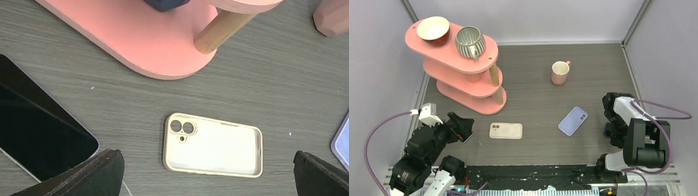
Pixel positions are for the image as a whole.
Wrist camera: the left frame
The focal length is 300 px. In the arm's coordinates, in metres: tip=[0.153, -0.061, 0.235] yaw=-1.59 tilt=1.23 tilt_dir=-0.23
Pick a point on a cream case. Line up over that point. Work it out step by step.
Cream case: at (215, 147)
Spot straight below the gripper: (112, 188)
Error right in the picture ≈ 0.134 m
Error up in the picture ≈ 0.059 m
Picture right, in the arm's axes = (cos(yaw), sin(yaw)) = (cos(-1.59), sin(-1.59)) = (-0.019, -1.000)
Picture up, in the arm's axes = (-sin(yaw), cos(yaw)) = (1.000, -0.019)
Move = error right × picture right + error up × picture up = 0.134 × (-0.019, -1.000) + 0.059 × (1.000, -0.019) = (0.056, -0.135) m
New position = tip + move = (0.153, -0.061) + (0.056, -0.135) = (0.209, -0.196) m
Length of the move = √(0.056² + (-0.135)²) = 0.146 m
Already lined up (within 0.02 m)? 0.146 ≥ 0.02, so no
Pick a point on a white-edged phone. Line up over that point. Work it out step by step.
White-edged phone: at (24, 120)
Spot straight below the gripper: (112, 188)
Error right in the picture ≈ -0.095 m
Error up in the picture ≈ 0.065 m
Picture right, in the arm's axes = (cos(yaw), sin(yaw)) = (cos(-1.59), sin(-1.59)) = (-0.019, -1.000)
Picture up, in the arm's axes = (-sin(yaw), cos(yaw)) = (1.000, -0.019)
Move = error right × picture right + error up × picture up = -0.095 × (-0.019, -1.000) + 0.065 × (1.000, -0.019) = (0.067, 0.094) m
New position = tip + move = (0.153, -0.061) + (0.067, 0.094) = (0.220, 0.033) m
Length of the move = √(0.067² + 0.094²) = 0.115 m
Already lined up (within 0.02 m)? 0.115 ≥ 0.02, so no
